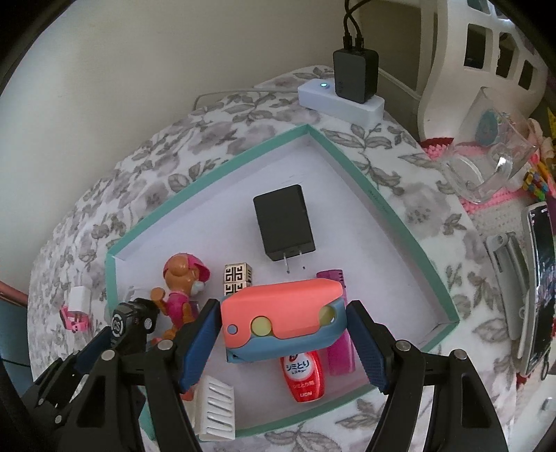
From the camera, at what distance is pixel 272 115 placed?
0.868 feet

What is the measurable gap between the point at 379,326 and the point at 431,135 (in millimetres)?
256

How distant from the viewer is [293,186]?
0.170 metres

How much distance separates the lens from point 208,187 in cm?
21.5

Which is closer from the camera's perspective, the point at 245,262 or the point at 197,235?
the point at 245,262

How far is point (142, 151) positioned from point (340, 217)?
1.291 ft

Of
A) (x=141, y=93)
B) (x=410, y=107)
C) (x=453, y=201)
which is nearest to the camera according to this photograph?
(x=453, y=201)

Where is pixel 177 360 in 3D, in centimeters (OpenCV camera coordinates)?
(-3.9, 4.3, 6.4)

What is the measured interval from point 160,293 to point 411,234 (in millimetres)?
192

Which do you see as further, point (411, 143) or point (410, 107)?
point (410, 107)

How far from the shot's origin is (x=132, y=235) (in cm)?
21.2

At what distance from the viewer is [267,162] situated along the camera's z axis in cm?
22.1

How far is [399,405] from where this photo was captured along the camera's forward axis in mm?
42

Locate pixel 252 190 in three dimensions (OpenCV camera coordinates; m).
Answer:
(-0.031, -0.057, 0.216)

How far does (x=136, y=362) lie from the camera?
0.202ft

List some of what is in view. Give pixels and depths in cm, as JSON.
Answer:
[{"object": "magenta lighter", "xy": [339, 347], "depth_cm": 13.7}, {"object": "red bottle", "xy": [306, 379], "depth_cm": 12.4}, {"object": "coral-and-blue folding case", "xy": [283, 320], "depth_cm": 10.7}]

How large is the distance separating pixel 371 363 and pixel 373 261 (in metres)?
0.104

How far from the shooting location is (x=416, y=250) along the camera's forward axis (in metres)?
0.136
